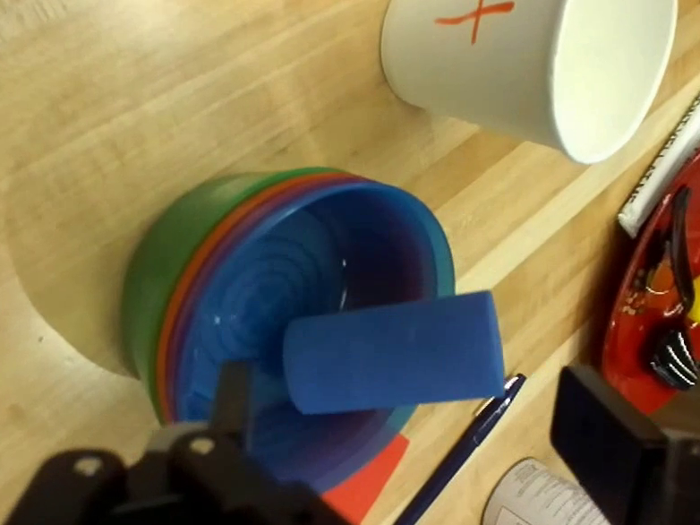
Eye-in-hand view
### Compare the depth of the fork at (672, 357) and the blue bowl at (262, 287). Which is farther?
fork

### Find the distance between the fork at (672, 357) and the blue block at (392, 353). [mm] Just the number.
465

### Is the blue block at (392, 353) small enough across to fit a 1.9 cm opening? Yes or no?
No.

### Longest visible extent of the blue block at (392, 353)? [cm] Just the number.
7.9

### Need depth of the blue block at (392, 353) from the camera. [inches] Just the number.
8.9

